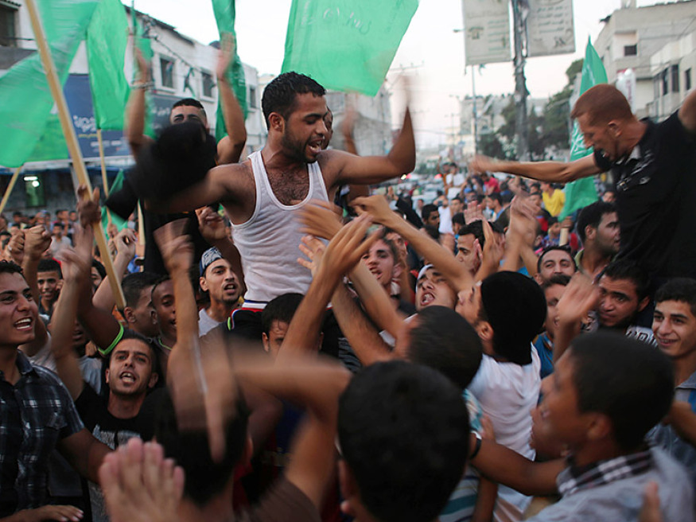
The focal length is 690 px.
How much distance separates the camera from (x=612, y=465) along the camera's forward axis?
1915 millimetres

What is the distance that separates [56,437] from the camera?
2918 millimetres

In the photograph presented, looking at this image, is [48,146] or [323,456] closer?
[323,456]

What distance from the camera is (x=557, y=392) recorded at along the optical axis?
210cm

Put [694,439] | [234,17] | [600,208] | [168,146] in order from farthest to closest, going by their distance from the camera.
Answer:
[600,208]
[234,17]
[168,146]
[694,439]

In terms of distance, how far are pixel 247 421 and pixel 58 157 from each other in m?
5.59

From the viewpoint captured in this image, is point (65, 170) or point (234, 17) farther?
point (65, 170)

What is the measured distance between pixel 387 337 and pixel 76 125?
9.54 metres

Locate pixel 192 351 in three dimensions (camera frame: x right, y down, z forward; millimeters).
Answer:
(-486, 281, 2126)

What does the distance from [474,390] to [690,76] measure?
41.0m

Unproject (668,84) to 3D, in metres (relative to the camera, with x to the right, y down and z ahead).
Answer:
(19.24, -10.61, 42.90)

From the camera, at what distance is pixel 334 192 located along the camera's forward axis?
3.78 meters

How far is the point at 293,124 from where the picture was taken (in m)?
3.39

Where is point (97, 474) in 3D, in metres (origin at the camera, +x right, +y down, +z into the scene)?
(-1.10, 0.94, 2.98)

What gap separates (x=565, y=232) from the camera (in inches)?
319

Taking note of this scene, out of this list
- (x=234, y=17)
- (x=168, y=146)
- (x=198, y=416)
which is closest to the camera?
(x=198, y=416)

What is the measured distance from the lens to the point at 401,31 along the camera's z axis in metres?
4.44

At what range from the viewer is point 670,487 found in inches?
72.8

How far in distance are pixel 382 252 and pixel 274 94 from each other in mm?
1418

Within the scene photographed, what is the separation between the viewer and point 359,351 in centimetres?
269

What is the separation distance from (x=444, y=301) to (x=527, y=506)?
1.60 m

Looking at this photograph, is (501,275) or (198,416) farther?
(501,275)

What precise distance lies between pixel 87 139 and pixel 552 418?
48.1 feet
